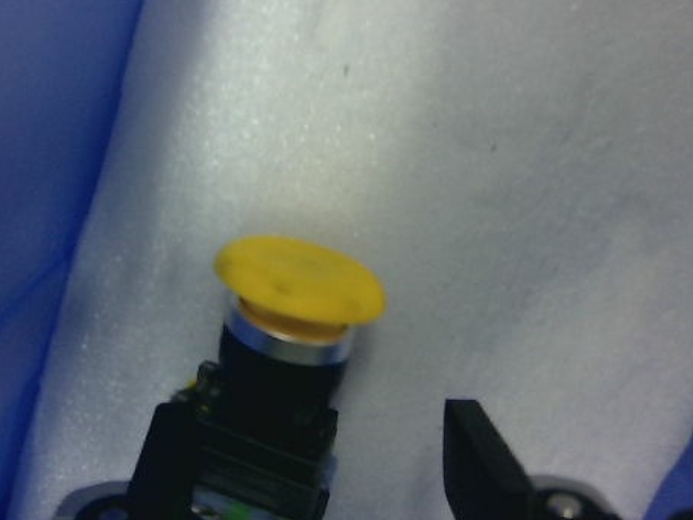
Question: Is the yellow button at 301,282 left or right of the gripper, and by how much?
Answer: left: 0.3 cm

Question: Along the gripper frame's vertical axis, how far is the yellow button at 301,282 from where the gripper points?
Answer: up: 3.7 cm

